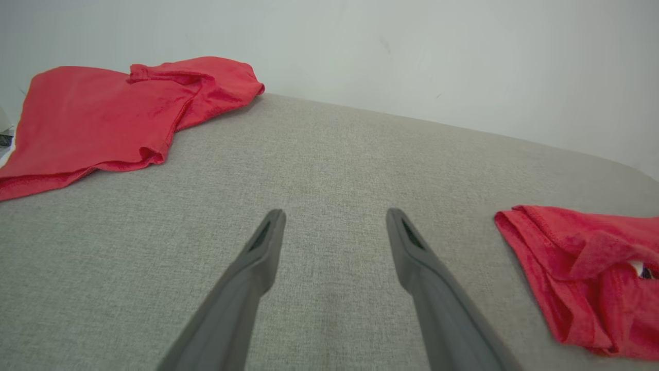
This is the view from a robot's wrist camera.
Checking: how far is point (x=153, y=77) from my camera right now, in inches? 10.3in
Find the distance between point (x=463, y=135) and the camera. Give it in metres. 0.388m
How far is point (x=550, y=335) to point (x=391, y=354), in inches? 4.6in
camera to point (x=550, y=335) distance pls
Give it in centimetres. 16.1cm
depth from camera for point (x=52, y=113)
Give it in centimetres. 23.6cm
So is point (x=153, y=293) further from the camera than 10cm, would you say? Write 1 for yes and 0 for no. 1
